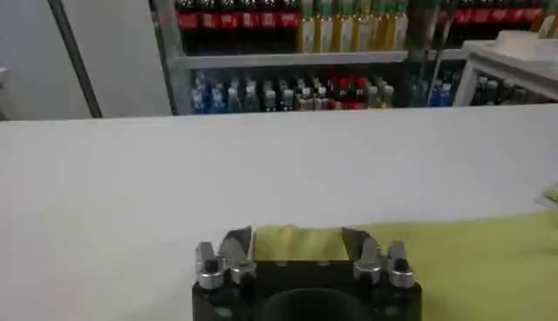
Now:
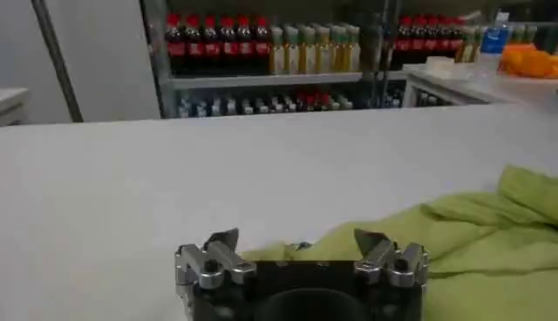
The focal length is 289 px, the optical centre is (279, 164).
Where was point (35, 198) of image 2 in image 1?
out of view
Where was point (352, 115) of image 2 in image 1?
[413, 117]
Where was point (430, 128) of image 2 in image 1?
[539, 143]
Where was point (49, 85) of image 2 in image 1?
[59, 62]
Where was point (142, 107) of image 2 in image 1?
[157, 87]
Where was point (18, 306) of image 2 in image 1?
out of view
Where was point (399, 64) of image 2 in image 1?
[459, 40]
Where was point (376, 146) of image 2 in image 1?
[460, 175]
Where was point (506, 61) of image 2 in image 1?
out of view
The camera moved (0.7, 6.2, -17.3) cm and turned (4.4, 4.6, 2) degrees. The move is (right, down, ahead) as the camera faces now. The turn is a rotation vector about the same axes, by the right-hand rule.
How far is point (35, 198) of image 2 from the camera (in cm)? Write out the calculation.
Match in image 1: out of view, so can't triangulate
Depth ≈ 35.8 cm
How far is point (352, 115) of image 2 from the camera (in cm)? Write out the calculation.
Match in image 1: (413, 117)
Lens distortion: small
With the camera's turn undone = (413, 117) rotated by (-4.4, -4.6, -2) degrees = (383, 137)
Disparity in x = 383 − 352 = 31 px
Pixels from centre = 383 − 279 = 104 px
Depth = (focal length × move right − pixels from centre × move ahead) / disparity = (289 × 0.7 − 104 × (-17.3)) / 31 = (202.3 − (-1799.2)) / 31 = 2001.5 / 31 = 64.6 cm
